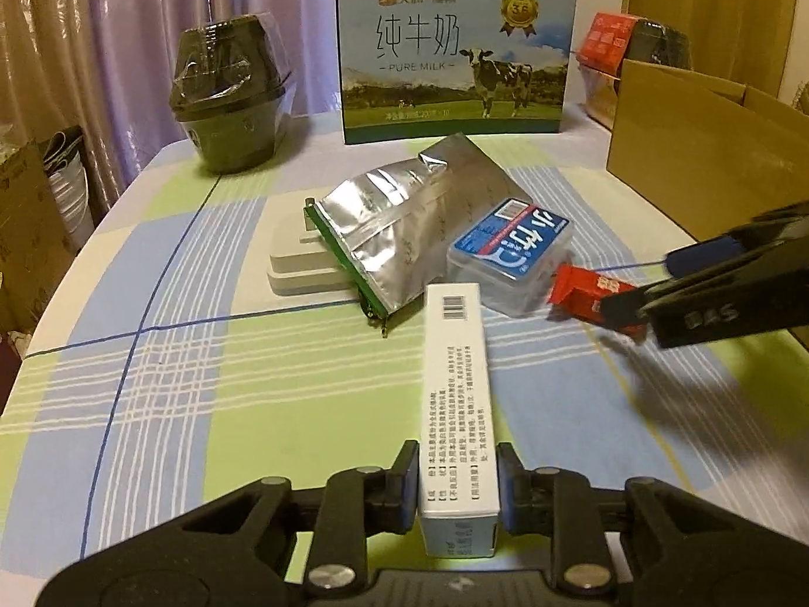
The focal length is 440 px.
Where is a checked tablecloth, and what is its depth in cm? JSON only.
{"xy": [176, 371], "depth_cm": 21.8}
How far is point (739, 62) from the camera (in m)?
0.642
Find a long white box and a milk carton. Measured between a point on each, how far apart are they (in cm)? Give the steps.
Long white box: pixel (456, 395), depth ≈ 15.8 cm
Milk carton: pixel (454, 61), depth ≈ 41.7 cm
Offset in the image plane ≈ 33.6 cm
Depth offset = 41.7 - 15.8 = 25.9 cm
Distance = √(offset in the image plane² + depth offset²) = √(33.6² + 25.9²) = 42.4 cm
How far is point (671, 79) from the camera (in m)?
0.297
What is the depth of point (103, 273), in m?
0.282
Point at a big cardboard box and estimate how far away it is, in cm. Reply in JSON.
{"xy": [721, 143], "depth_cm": 27.3}
